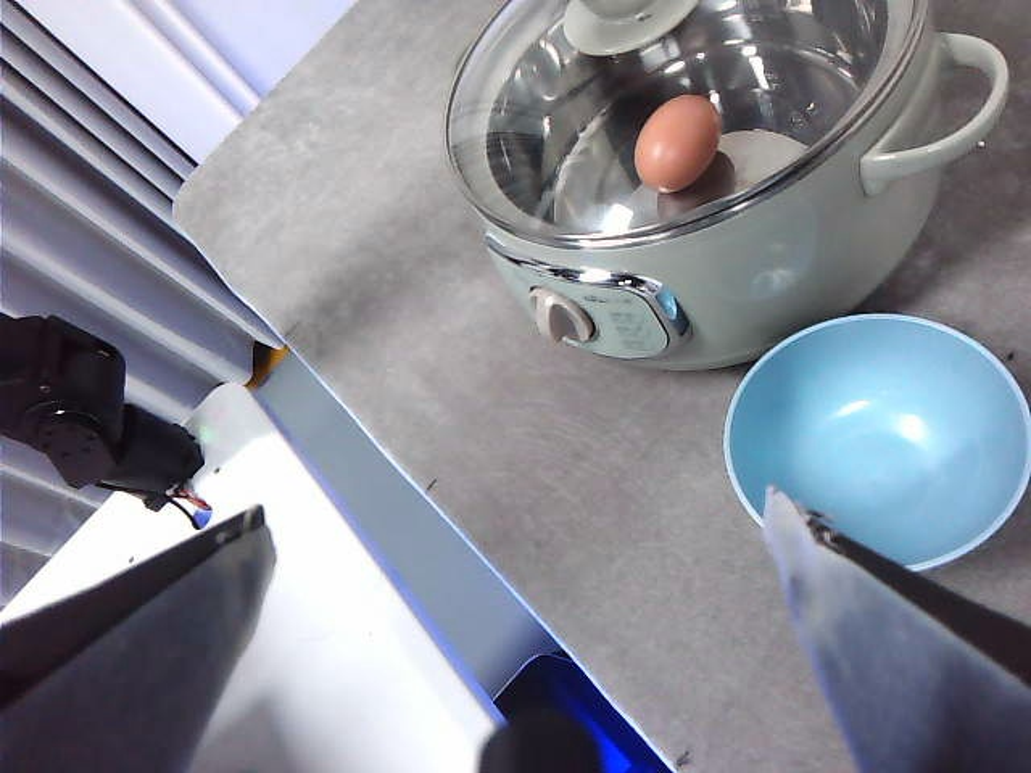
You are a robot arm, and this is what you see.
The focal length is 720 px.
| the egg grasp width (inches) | 1.7 |
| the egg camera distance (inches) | 15.6 |
